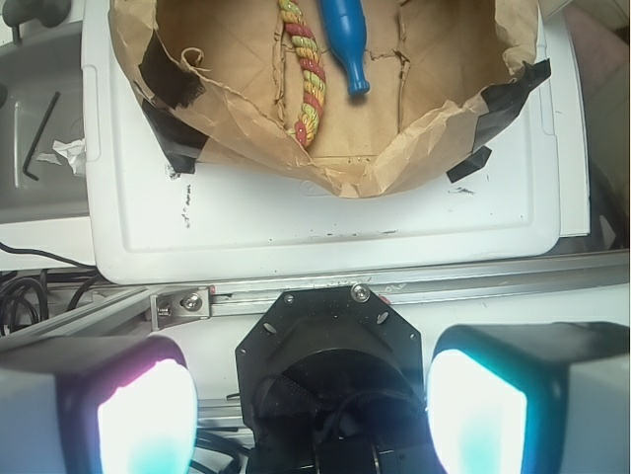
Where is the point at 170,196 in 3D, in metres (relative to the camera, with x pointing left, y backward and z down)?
(0.114, -0.285, -0.040)

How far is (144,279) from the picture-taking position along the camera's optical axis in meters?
0.284

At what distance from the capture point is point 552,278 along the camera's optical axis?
27.3 centimetres

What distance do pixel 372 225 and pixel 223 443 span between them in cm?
23.2

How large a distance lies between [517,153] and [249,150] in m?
0.246

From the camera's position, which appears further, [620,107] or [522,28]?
[620,107]

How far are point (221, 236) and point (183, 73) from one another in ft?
0.508

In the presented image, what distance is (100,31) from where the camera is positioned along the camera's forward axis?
0.931 ft

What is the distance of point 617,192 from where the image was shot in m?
0.273

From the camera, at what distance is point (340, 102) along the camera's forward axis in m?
0.280

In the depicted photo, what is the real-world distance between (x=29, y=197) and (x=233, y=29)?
0.247 metres

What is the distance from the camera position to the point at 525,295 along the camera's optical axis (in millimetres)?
274

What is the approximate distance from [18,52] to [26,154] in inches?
4.34

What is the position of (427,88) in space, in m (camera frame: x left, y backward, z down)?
(-0.111, -0.277, -0.133)

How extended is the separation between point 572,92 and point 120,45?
368 millimetres

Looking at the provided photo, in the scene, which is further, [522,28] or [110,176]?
[110,176]

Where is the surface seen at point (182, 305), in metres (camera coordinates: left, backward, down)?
(0.103, -0.284, 0.056)

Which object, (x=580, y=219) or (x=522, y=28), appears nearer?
(x=522, y=28)

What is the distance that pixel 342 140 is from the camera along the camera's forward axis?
280mm

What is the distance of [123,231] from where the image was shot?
0.284 m

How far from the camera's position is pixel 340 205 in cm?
28.0
